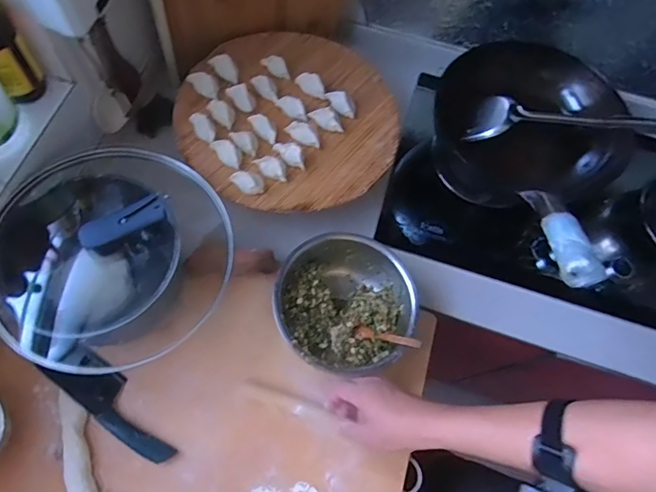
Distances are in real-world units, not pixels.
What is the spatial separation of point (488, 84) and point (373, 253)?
14.63 inches

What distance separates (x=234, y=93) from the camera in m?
0.75

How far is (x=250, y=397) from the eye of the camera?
0.65 meters

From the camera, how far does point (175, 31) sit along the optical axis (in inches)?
30.80

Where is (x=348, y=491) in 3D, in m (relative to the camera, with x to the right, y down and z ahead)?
(0.027, 0.346, 0.627)

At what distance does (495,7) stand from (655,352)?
0.68 metres

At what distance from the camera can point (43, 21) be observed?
55.1 cm

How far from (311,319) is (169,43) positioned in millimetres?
568

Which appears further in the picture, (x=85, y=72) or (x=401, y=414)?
(x=85, y=72)

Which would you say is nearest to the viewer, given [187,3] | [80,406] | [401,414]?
[401,414]

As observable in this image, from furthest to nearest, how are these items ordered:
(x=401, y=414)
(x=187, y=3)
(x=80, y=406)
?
(x=187, y=3) > (x=80, y=406) > (x=401, y=414)

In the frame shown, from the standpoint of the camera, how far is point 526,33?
0.91 meters

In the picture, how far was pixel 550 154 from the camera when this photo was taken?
82.6cm

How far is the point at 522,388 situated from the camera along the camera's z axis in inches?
40.31

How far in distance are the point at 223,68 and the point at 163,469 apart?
2.133ft

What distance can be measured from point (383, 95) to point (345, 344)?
440mm

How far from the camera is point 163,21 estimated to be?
76.3cm

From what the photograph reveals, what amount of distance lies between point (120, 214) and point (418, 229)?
51.6cm

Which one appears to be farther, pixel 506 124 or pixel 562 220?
pixel 506 124

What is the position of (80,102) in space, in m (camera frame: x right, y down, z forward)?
(-0.408, -0.235, 0.695)

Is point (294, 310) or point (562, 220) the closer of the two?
point (562, 220)

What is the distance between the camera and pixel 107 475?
1.905 ft

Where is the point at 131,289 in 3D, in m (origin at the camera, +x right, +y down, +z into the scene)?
(-0.310, 0.069, 0.674)
